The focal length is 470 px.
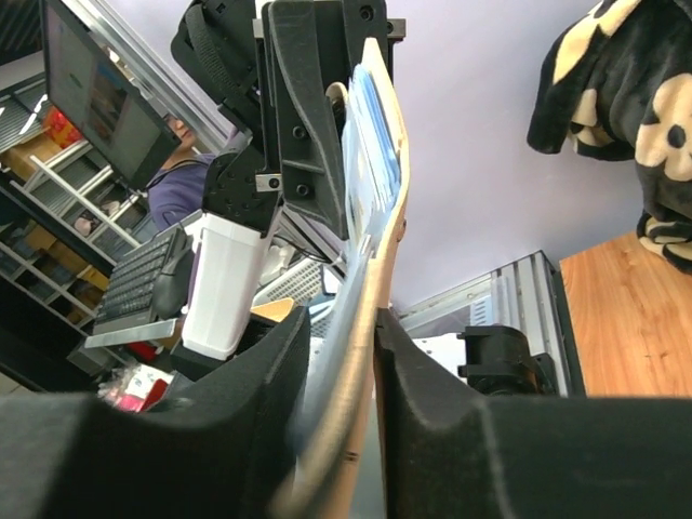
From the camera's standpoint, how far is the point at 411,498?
0.061m

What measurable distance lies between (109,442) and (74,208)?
4559 mm

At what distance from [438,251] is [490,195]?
134 millimetres

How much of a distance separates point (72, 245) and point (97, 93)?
3988 mm

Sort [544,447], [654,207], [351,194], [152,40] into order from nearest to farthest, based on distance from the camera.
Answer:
[544,447], [351,194], [654,207], [152,40]

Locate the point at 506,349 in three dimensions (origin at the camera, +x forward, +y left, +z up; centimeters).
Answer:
(45.9, -16.0, -9.0)

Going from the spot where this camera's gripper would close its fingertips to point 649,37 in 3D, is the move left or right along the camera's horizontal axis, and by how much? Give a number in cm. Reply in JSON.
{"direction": "right", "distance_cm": 28.1}

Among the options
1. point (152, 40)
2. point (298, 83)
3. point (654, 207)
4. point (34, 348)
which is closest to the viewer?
point (298, 83)

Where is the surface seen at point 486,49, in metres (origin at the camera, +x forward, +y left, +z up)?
(0.568, -0.174, 0.261)

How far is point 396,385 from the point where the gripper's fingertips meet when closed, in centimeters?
6.4

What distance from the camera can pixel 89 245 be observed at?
4.054 meters

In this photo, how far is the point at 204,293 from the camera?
0.436 meters

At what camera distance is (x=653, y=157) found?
45.3 cm

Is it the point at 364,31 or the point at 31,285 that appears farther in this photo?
the point at 31,285

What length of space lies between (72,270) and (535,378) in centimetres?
456.4

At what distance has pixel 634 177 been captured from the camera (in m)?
0.626

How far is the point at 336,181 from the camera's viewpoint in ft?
0.645

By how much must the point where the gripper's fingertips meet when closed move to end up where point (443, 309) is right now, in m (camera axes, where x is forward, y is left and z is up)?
(0.651, -0.171, -0.068)

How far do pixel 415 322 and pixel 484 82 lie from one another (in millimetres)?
420

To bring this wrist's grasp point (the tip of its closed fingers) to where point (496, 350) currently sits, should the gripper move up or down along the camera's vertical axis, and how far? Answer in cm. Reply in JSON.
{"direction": "down", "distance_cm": 7.2}

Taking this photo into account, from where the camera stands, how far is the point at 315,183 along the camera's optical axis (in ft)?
0.787

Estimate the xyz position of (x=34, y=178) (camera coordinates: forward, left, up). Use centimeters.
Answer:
(382.7, 253.0, 65.5)

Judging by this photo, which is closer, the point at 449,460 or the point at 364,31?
the point at 449,460

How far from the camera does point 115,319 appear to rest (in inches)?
29.71

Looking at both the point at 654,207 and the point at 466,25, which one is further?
the point at 466,25

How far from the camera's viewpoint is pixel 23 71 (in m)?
4.107

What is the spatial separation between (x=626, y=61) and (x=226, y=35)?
377 millimetres
